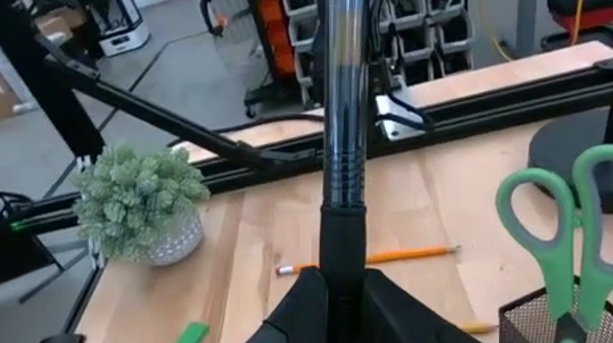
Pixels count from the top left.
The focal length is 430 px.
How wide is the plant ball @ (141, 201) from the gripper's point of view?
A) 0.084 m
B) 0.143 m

B

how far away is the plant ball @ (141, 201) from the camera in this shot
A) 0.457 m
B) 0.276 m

A

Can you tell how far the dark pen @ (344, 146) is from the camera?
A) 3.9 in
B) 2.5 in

A

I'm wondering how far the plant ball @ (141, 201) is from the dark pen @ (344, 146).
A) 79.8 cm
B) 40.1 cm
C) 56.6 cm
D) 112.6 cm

B

